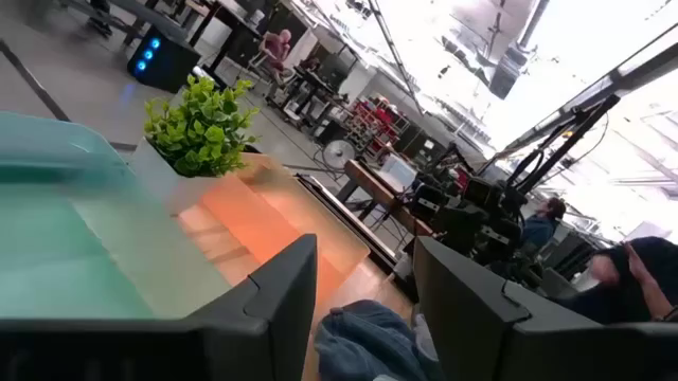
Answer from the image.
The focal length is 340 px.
The spot at pixel x=100, y=206 or the spot at pixel x=514, y=109: which one is farther away from the camera?

The spot at pixel x=514, y=109

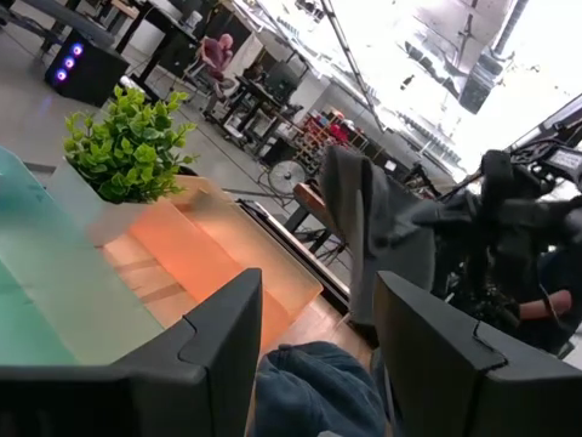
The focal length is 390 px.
The spot at pixel x=311, y=389 or the spot at pixel x=258, y=140: which one is farther away from the camera?

The spot at pixel x=258, y=140

